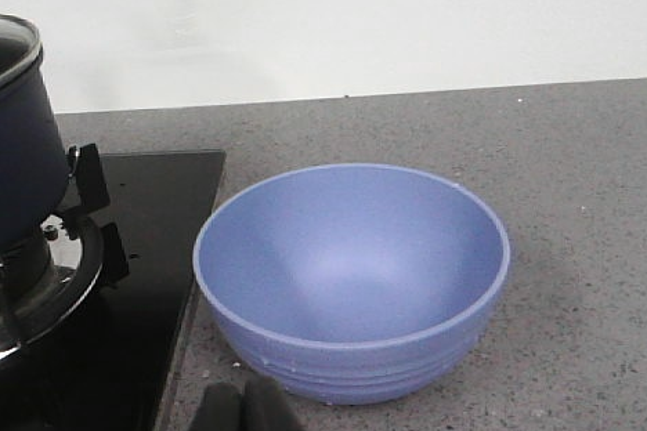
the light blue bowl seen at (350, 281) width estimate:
13.6 cm
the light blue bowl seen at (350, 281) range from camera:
39.7 cm
